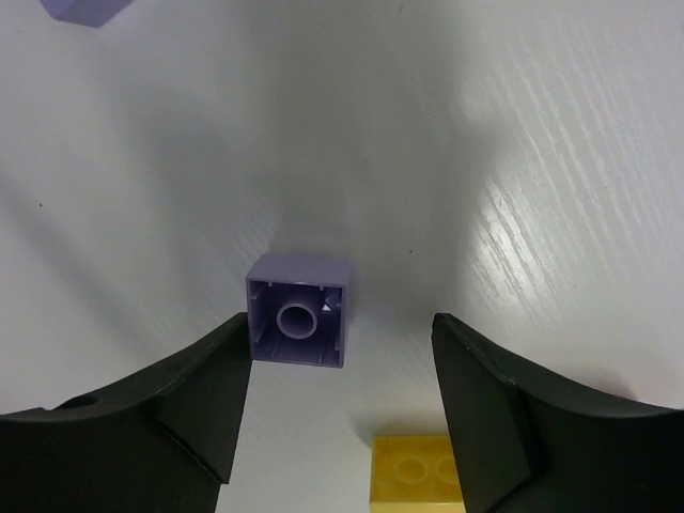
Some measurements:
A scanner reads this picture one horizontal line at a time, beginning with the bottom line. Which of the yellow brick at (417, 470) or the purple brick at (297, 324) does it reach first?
the yellow brick

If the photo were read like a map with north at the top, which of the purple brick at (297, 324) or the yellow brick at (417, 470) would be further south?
the yellow brick

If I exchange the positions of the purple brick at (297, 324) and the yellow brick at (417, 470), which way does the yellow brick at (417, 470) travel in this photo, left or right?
left

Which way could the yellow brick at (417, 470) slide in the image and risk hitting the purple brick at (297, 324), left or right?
left

